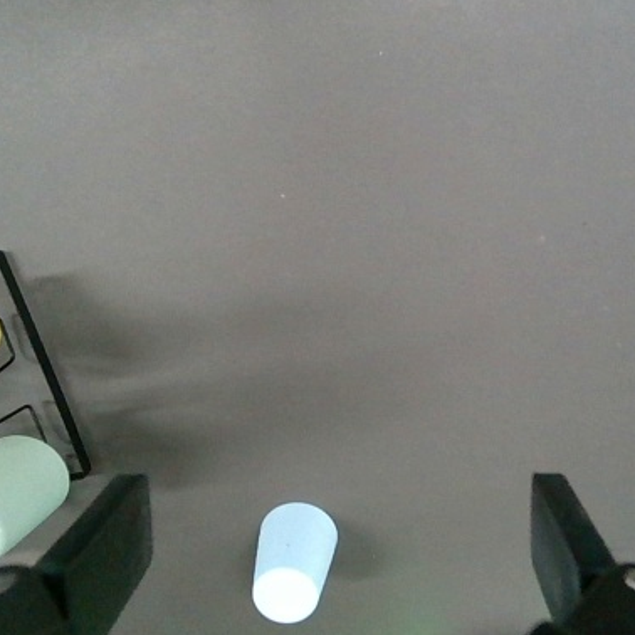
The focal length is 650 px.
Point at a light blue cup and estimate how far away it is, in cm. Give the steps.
Position in the image: (296, 538)
Opposite edges: (275, 620), (307, 505)
Size in pixels = √((307 − 275)² + (620 − 505)²) = 119 px
True size ≈ 10.1 cm
Distance from the camera = focal length × true size ÷ size in pixels = 650 × 10.1 ÷ 119 = 55.2 cm
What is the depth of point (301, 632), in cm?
66.6
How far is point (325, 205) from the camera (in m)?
0.547
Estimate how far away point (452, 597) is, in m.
0.650
